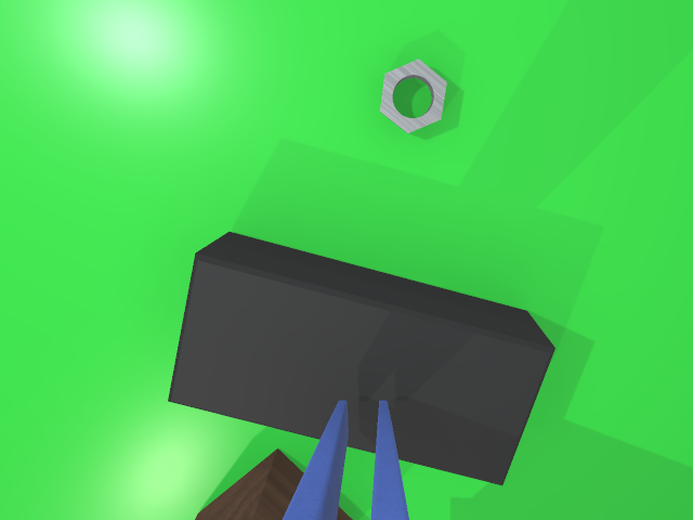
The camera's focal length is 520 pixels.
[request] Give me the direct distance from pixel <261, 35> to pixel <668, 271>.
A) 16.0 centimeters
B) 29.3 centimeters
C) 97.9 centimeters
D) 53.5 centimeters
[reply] A
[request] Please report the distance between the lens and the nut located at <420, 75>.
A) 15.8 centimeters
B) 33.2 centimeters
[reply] A
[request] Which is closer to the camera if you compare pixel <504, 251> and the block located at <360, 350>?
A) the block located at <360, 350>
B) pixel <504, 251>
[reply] A
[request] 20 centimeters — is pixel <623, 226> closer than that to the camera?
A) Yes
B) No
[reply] A
